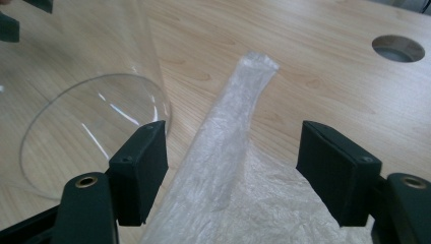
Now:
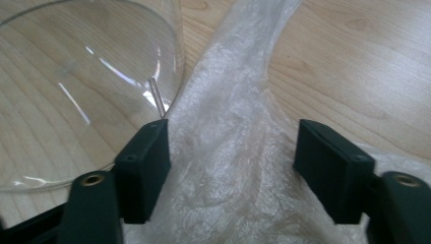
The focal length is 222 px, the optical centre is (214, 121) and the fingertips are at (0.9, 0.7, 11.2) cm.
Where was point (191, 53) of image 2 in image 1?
[200, 112]
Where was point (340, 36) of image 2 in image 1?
[301, 93]
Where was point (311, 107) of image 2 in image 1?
[280, 145]
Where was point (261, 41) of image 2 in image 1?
[247, 101]
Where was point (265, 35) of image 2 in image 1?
[250, 96]
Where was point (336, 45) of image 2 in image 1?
[299, 100]
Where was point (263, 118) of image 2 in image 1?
[248, 155]
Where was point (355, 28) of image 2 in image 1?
[312, 87]
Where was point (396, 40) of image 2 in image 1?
[341, 94]
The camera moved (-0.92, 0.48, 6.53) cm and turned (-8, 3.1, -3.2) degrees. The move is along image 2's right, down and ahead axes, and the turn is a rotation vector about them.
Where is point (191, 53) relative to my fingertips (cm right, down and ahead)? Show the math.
Same point in image 1: (200, 112)
Lens distortion: small
With the camera's turn undone = (200, 112) rotated by (8, -3.1, 3.2) degrees = (189, 79)
Shift in y = 79 - 53 = 26 px
Pixels from centre = 79 - 121 = -42 px
Depth = (focal length · move down - pixels from centre · move ahead) / shift = (222 · 0.48 - (-42) · 6.53) / 26 = (106.56 - (-274.26)) / 26 = 380.82 / 26 = 14.6 cm
Right of the camera = (x - centre x) · depth / focal length = (191 - 214) · 14.6 / 222 = -1.5 cm
Down from the camera = (y - centre y) · depth / focal length = (53 - 121) · 14.6 / 222 = -4.5 cm
Offset = (right, down, depth) - fingertips = (-1.5, -4.5, 14.6) - (0.9, 0.7, 11.2) = (-2.4, -5.2, 3.4) cm
Between the fingers? no
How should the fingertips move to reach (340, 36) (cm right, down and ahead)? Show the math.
Same point in image 1: (301, 93)
Lens distortion: small
With the camera's turn undone = (301, 93) rotated by (8, -3.1, 3.2) degrees = (292, 66)
Shift in x = 292 - 340 = -48 px
Pixels from centre = 292 - 214 = 78 px
Depth = (focal length · move right - pixels from centre · move ahead) / shift = (222 · (-0.92) - 78 · 6.53) / (-48) = (-204.24 - 509.34) / (-48) = -713.58 / (-48) = 14.9 cm
Right of the camera = (x - centre x) · depth / focal length = (340 - 214) · 14.9 / 222 = 8.5 cm
Down from the camera = (y - centre y) · depth / focal length = (36 - 121) · 14.9 / 222 = -5.7 cm
Offset = (right, down, depth) - fingertips = (8.5, -5.7, 14.9) - (0.9, 0.7, 11.2) = (7.6, -6.4, 3.7) cm
Between the fingers? no
